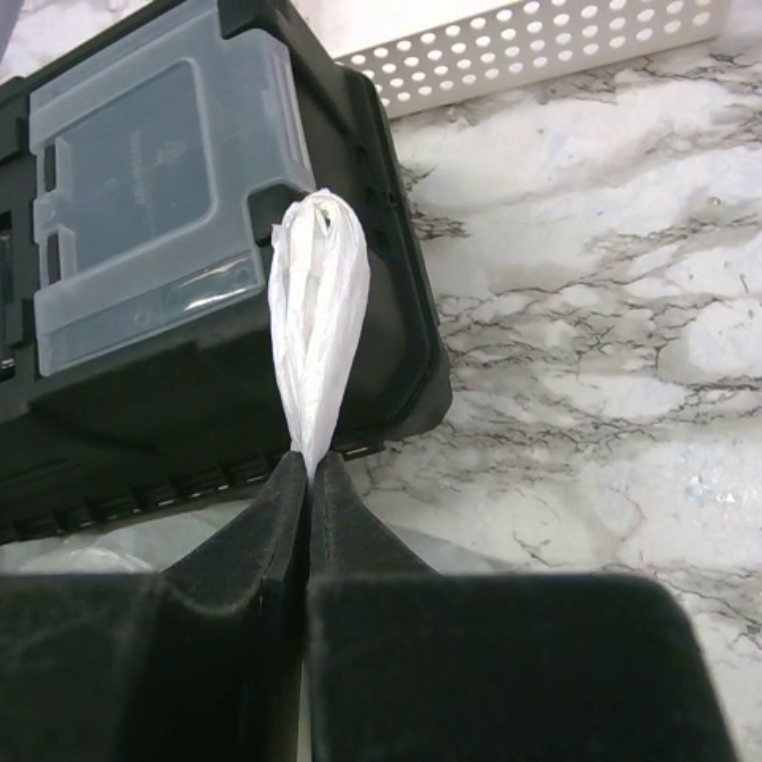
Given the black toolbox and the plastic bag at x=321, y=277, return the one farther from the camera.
the black toolbox
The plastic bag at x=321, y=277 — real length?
2.5 inches
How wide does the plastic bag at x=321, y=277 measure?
0.8 inches
